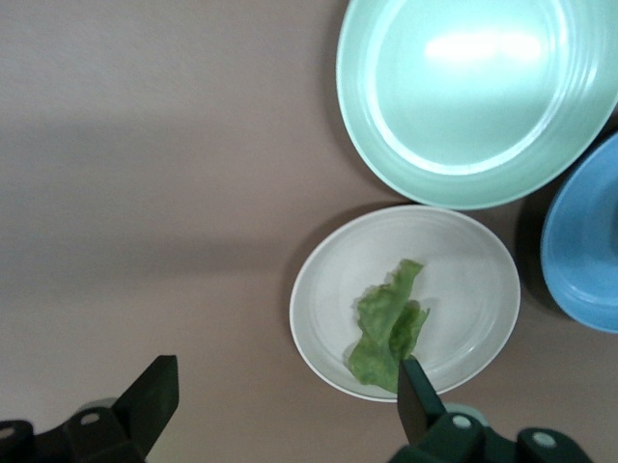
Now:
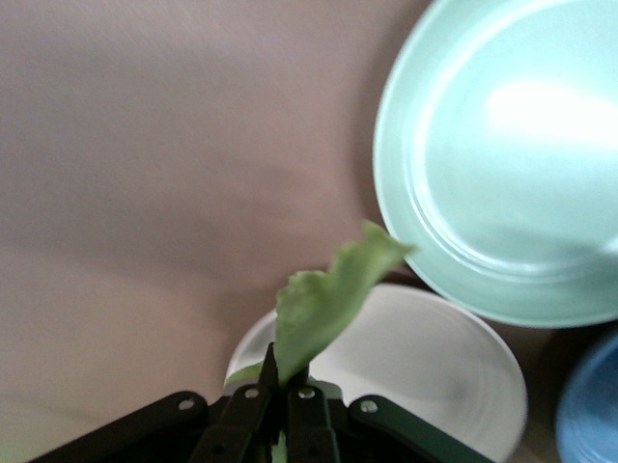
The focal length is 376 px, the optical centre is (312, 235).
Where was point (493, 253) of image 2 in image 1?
[454, 163]
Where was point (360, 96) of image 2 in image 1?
[321, 82]
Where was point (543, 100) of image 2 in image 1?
[449, 43]
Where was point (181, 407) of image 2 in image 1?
on the gripper
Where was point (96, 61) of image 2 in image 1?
[128, 118]
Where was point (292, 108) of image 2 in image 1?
[276, 106]
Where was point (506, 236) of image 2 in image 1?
[458, 148]
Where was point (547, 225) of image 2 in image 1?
[484, 130]
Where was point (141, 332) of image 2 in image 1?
[214, 313]
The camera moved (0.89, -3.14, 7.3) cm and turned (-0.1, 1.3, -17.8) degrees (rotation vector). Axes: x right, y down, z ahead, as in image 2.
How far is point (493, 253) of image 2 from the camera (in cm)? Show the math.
Match in image 1: (454, 163)
Lens distortion: small
Corrected for the turn = (454, 163) rotated by (0.1, -1.3, 17.8) degrees = (460, 208)
Shift in y = 208 - 253 = -45 px
Pixels from centre = 208 - 235 = -27 px
Depth = (focal length * move down - pixels from centre * move ahead) / shift = (376 * (-3.14) - (-27) * 7.3) / (-45) = (-1180.64 - (-197.1)) / (-45) = -983.54 / (-45) = 21.9 cm
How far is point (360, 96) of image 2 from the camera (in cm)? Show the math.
Match in image 1: (321, 82)
Lens distortion: small
Corrected for the turn = (321, 82) rotated by (0.1, -1.3, 17.8) degrees = (359, 90)
Shift in y = 90 - 96 = -6 px, too small to triangulate
Depth by eye ~ 20.4 cm
